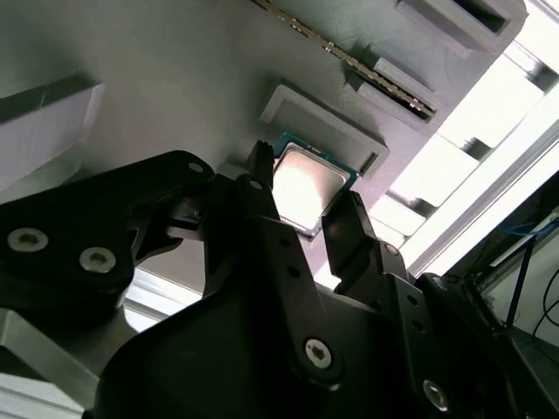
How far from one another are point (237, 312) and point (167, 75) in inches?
4.69

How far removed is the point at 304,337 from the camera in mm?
65

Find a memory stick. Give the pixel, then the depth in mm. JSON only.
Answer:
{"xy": [349, 59], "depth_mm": 124}

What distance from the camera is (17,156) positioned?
0.119m

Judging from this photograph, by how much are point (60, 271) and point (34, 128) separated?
0.086 meters

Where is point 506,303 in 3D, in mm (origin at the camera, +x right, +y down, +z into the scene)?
(777, 328, 1168)

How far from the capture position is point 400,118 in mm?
135

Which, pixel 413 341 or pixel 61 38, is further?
pixel 61 38

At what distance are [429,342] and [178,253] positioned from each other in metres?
0.154

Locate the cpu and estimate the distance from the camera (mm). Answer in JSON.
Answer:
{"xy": [306, 185], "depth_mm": 148}

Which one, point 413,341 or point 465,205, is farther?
point 465,205

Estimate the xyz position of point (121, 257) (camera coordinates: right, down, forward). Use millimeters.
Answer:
(-32, 10, 69)

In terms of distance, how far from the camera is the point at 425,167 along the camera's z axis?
177 millimetres

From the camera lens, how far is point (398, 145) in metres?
0.164

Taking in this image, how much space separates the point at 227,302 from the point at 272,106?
9.6 centimetres

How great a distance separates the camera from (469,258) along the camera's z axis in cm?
123.7

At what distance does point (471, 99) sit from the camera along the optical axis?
0.159 m

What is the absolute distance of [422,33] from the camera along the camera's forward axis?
0.458 ft

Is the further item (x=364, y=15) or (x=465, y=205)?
(x=465, y=205)
